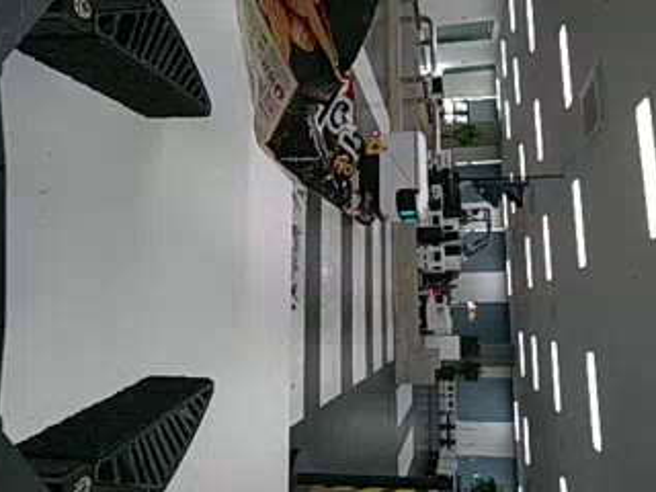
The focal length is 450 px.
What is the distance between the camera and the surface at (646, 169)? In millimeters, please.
approximately 3671 millimeters
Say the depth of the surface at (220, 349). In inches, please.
approximately 17.9 inches
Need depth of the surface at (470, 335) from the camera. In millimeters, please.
approximately 12481 millimeters
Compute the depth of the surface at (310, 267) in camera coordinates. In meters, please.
approximately 3.008 meters
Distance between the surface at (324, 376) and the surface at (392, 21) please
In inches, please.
approximately 235.9 inches
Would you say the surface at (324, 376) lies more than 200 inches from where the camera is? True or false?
false
